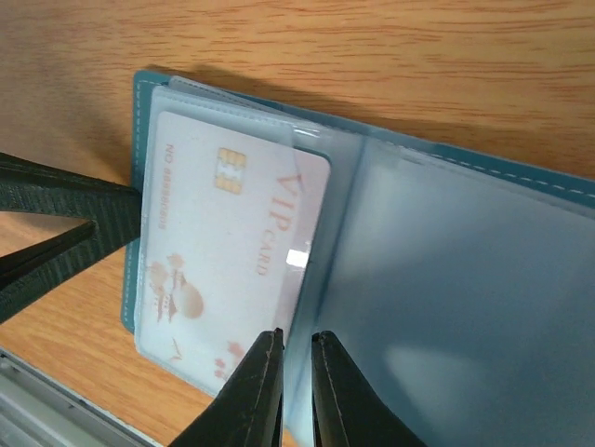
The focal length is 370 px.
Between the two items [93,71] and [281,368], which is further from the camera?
[93,71]

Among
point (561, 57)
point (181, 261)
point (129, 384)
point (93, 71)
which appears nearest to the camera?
point (561, 57)

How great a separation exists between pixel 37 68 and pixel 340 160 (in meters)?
0.143

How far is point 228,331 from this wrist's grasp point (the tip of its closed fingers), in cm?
2.5

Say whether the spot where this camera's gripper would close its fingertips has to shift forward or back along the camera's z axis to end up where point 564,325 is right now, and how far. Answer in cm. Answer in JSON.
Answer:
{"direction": "back", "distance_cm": 2.0}

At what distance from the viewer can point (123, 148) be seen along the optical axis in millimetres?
137

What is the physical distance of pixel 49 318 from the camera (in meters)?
0.188

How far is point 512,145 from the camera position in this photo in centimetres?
8.0

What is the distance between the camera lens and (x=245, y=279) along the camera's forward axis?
0.332 ft

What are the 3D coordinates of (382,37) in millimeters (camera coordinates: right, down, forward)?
(21, -44, 88)

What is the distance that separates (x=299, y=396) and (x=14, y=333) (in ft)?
0.642

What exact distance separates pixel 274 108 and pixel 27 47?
0.403ft

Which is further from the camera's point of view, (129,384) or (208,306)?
(129,384)

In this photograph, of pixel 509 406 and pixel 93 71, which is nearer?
pixel 509 406

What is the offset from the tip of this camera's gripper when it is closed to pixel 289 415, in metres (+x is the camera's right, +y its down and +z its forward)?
(-0.002, 0.024, 0.012)

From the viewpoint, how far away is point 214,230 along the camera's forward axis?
10.2cm

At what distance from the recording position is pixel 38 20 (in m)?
0.144

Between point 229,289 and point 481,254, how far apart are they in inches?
2.58

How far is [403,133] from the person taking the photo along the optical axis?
0.295ft

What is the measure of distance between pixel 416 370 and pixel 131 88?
12.8 cm

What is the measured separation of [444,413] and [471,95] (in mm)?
77

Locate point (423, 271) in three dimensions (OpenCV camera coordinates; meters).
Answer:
(0.030, 0.012, 0.084)

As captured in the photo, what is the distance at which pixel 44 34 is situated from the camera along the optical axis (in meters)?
0.144

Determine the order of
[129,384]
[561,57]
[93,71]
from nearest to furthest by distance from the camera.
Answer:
1. [561,57]
2. [93,71]
3. [129,384]

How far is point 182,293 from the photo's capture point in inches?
4.42

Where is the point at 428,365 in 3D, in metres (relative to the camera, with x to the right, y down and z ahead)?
(0.033, 0.035, 0.089)

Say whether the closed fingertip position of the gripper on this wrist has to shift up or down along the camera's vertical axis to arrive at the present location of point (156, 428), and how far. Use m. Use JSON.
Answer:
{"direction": "down", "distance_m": 0.061}
